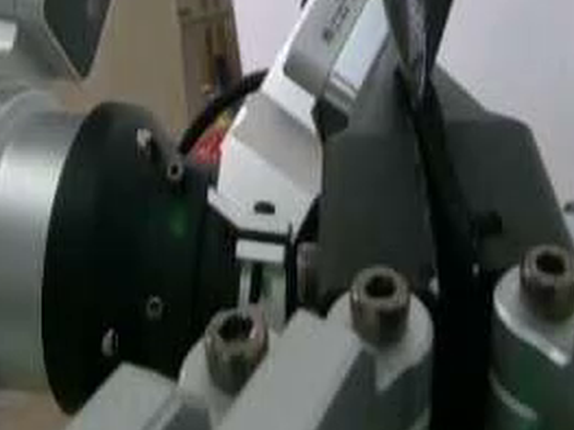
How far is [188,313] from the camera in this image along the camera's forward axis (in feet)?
0.619

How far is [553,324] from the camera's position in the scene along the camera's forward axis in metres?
0.089

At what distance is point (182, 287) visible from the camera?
0.188m

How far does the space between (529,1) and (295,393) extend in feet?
1.589

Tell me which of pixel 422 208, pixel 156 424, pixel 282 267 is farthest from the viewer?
pixel 282 267

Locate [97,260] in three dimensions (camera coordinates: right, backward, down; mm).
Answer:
(-48, -185, 8)

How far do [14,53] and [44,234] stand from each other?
5.1 cm

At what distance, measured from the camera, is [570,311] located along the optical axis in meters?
0.090

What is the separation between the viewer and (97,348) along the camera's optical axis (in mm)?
190

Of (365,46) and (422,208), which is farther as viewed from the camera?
(365,46)

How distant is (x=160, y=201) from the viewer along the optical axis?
0.192 m

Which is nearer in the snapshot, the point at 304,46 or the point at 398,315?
the point at 398,315

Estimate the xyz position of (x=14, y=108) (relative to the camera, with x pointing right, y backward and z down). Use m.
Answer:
(-0.074, -0.197, -0.022)

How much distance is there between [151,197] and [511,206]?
11.2cm

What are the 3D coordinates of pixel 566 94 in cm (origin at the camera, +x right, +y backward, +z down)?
(20.1, -49.2, -6.5)

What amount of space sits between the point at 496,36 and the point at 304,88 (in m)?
0.388

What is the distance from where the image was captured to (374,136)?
0.403ft

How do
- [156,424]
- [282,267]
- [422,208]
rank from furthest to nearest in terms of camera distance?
[282,267] → [422,208] → [156,424]

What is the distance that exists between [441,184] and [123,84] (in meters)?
2.017

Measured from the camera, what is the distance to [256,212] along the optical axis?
0.610 ft

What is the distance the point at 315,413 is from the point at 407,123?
63 mm

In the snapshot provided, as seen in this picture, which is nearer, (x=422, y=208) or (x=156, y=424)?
(x=156, y=424)

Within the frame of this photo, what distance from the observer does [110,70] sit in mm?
2019
